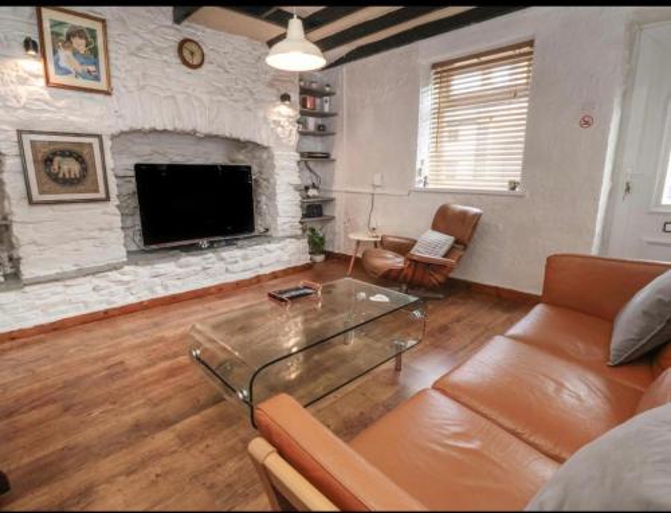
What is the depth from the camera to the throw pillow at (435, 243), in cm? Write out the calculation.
Opposite edges: (416, 240), (449, 250)
Real size across the line of sight ≈ 30.5 cm
Size in pixels = sqrt((449 - 416)^2 + (250 - 240)^2) = 34 px
Focal length ≈ 350 px
Depth = focal length * real size / size in pixels = 350 * 30.5 / 34 = 314.0 cm
